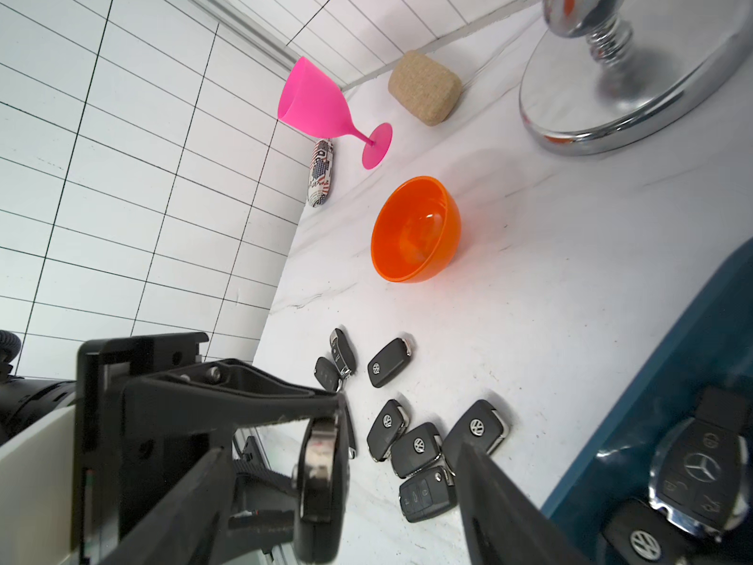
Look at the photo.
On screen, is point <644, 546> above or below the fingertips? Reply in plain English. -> In the shot, point <644, 546> is below the fingertips.
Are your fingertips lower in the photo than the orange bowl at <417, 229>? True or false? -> True.
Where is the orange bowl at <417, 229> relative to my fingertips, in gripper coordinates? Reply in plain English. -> Go 8.8 centimeters to the right, 2.8 centimeters down and 30.8 centimeters forward.
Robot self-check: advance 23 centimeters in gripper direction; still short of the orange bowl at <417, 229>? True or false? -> True.
